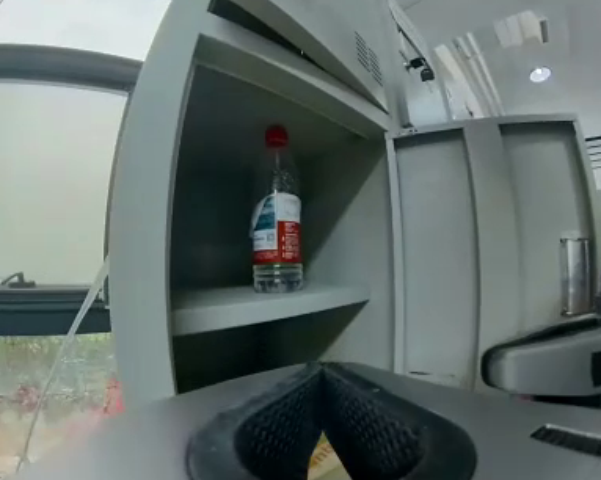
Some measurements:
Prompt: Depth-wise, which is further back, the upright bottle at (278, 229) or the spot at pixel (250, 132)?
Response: The spot at pixel (250, 132)

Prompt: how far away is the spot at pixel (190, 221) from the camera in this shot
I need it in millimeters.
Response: Roughly 496 mm

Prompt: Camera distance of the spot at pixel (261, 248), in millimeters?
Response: Roughly 273 mm

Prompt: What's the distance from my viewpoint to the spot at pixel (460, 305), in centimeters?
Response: Roughly 23.7 cm

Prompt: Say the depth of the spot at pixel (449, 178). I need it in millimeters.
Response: Roughly 258 mm

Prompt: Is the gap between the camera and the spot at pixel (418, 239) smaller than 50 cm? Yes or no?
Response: Yes

